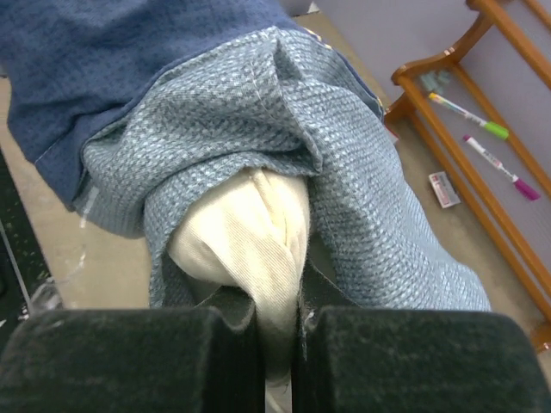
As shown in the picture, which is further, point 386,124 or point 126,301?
point 386,124

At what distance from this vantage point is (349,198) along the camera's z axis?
0.326 ft

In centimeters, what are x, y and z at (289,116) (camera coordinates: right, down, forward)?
(0.2, -2.5, 8.9)

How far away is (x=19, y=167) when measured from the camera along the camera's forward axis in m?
0.497

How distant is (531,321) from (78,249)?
2.501 feet

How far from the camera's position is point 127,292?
46.7 centimetres

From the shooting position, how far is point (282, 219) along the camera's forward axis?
0.092 metres

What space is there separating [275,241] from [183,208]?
0.026 m

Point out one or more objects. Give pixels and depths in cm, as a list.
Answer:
- pillow [258, 232]: 8.8 cm

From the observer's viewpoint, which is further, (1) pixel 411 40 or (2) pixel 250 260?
(1) pixel 411 40

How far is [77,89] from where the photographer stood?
13.4 cm

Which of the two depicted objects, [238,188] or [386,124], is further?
[386,124]

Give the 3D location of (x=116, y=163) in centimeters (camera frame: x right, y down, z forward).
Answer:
(-4.9, -1.4, 9.9)

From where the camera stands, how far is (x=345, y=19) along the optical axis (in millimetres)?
766

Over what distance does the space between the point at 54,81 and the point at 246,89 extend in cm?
10.0

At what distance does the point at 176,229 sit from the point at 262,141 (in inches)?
1.35

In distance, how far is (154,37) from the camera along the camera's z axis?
0.129 m

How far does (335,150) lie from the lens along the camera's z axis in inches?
3.85
